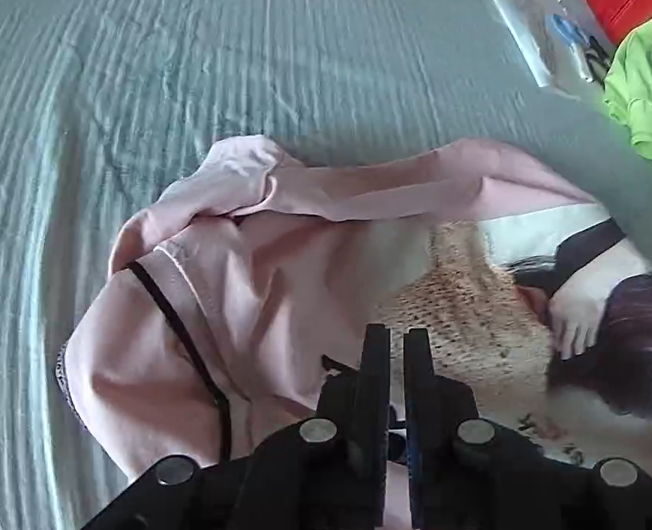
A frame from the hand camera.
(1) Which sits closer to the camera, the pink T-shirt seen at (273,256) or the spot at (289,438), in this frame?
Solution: the spot at (289,438)
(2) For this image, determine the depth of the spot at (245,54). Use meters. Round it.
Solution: 0.30 metres
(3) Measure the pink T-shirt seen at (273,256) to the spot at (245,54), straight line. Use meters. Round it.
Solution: 0.17 metres
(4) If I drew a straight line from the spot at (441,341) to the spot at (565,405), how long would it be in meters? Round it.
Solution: 0.10 metres
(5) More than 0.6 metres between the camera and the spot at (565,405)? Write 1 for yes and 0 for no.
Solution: 0
